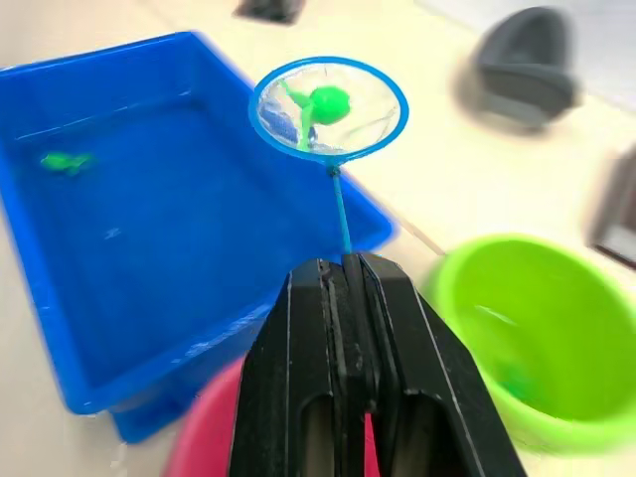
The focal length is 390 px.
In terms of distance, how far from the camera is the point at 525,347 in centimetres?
25.0

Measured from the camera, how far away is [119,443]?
217mm

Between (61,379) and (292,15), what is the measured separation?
586mm

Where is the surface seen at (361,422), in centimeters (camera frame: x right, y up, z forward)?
(0.7, -3.0, 6.2)

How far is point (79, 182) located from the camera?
0.327 metres

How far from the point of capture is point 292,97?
186 millimetres

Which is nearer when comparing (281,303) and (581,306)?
(281,303)

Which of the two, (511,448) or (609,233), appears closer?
(511,448)

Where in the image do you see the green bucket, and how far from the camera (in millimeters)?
(537, 338), 246 millimeters

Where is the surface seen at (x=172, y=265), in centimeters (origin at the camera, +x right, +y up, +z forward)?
(-10.7, -2.2, 28.6)

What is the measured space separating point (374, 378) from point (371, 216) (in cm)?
19.6

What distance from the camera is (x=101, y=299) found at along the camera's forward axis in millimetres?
263

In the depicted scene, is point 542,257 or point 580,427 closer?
point 580,427

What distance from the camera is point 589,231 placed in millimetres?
367

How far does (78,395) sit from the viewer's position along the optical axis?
0.556 ft

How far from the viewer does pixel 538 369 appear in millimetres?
241

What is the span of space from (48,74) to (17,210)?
6.17 inches

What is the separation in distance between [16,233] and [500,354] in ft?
1.000

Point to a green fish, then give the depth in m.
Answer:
(328,100), 0.187 m
